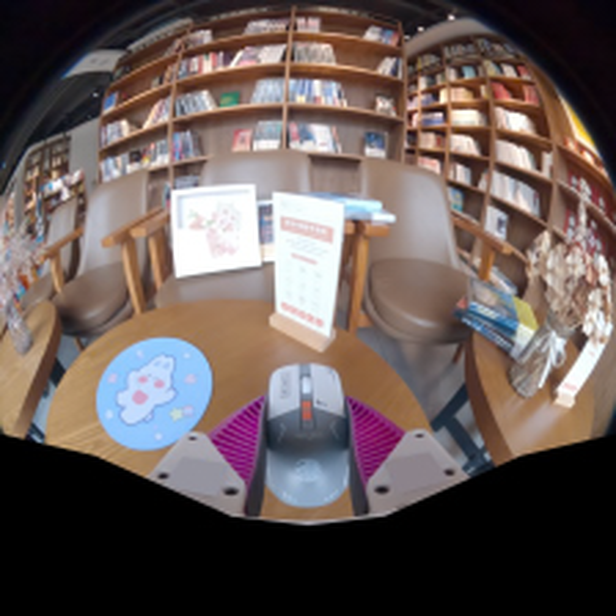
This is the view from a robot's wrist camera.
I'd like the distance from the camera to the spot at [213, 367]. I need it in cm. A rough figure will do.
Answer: 32 centimetres
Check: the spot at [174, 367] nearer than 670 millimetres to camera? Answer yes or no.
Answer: Yes
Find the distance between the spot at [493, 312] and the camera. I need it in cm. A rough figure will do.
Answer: 39 centimetres
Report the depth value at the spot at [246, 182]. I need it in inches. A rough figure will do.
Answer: 32 inches
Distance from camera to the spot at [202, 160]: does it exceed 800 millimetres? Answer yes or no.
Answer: Yes
